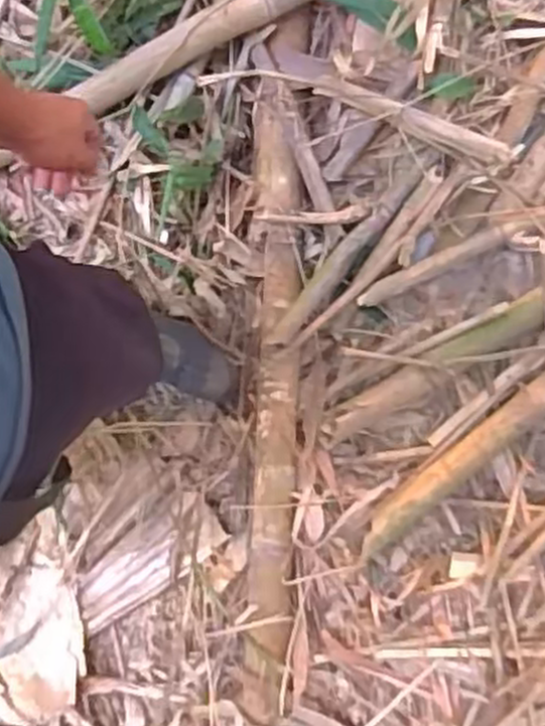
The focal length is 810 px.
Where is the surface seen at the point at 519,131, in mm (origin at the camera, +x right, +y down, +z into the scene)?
(385, -361, 1228)

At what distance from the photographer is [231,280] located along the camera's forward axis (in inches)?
50.47

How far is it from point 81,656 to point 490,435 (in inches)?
28.38

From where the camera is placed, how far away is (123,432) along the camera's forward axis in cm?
127.6

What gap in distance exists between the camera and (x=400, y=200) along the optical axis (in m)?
1.221

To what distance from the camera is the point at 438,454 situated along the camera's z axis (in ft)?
4.000

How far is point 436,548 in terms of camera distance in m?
1.252

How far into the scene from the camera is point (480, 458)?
1.183m

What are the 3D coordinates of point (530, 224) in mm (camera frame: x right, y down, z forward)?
(384, -209, 1196)

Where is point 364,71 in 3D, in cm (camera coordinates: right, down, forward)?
(14.2, -44.8, 119.5)

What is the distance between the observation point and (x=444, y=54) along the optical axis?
1164mm

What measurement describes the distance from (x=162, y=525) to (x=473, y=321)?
590 mm

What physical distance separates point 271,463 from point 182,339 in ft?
0.777

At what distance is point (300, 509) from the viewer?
1.257 meters

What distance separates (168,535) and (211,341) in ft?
1.034

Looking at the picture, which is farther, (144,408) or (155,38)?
(144,408)

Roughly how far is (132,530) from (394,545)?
1.355 ft

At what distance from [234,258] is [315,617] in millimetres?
553

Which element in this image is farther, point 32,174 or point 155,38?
point 32,174

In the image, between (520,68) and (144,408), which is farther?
(144,408)

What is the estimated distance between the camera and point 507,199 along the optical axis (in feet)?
4.004
